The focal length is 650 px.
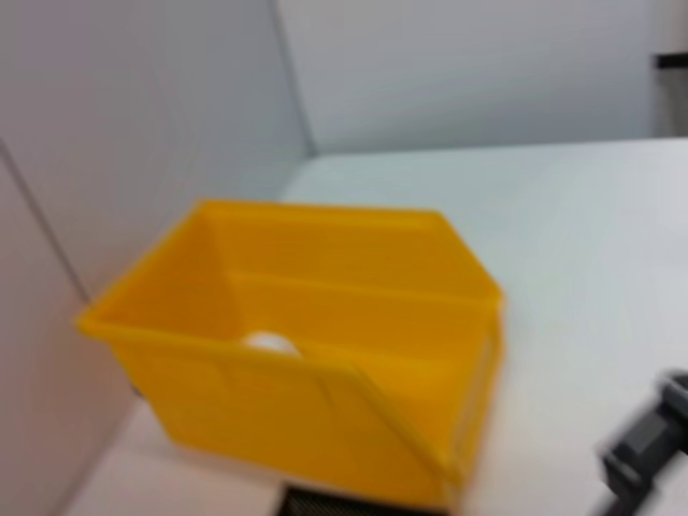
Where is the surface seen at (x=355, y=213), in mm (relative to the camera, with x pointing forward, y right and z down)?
(435, 12, -32)

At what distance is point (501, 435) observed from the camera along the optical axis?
16.08 inches

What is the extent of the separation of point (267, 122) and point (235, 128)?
0.07 meters

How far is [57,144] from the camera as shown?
0.41m

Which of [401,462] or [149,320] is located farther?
[149,320]

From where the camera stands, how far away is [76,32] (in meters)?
0.43

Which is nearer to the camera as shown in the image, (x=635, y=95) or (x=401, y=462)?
(x=401, y=462)

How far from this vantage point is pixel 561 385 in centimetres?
43.1

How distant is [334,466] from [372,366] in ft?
0.37

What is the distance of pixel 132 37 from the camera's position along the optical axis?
1.583 feet

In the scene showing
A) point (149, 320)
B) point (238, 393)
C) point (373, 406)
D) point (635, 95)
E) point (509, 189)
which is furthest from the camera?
point (635, 95)

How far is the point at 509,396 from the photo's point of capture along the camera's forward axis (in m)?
0.43

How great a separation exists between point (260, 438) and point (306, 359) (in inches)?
3.76

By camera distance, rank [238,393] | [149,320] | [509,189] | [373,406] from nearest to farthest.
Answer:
[373,406] < [238,393] < [149,320] < [509,189]

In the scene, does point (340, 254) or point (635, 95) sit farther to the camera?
point (635, 95)

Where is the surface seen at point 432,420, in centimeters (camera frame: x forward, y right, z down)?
(43.1, 6.3, 10.5)

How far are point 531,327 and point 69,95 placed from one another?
0.35 m

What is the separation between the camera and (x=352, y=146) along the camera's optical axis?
0.81 meters

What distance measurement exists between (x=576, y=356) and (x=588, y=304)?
0.185 ft

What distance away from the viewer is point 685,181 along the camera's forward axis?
0.59 meters

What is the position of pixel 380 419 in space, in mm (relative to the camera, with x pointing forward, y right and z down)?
(330, 22, 80)

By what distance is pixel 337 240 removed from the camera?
1.457 feet

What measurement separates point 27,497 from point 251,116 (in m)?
0.40
